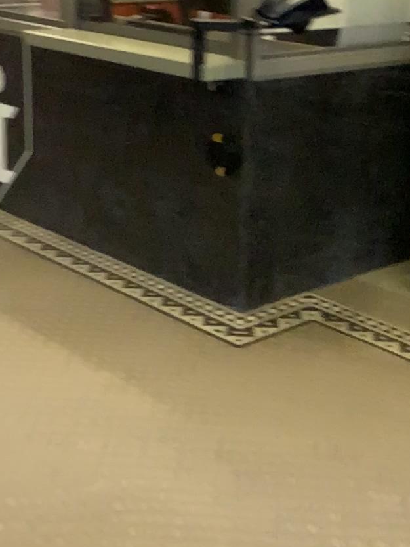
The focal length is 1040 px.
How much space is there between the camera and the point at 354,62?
4148mm

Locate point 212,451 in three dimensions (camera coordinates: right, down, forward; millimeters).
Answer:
(22, 507, 3079)

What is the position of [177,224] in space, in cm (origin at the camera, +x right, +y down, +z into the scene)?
(-11, -20, 428)

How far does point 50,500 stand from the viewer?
2.82 meters

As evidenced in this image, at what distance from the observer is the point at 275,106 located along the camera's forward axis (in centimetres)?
396

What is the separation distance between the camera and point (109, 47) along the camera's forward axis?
4.07 m

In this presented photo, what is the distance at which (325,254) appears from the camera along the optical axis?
14.3 feet

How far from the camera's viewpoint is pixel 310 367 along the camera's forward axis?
3649 mm

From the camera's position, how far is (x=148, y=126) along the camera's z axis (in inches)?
169

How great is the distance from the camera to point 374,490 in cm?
288

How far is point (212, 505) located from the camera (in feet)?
9.22
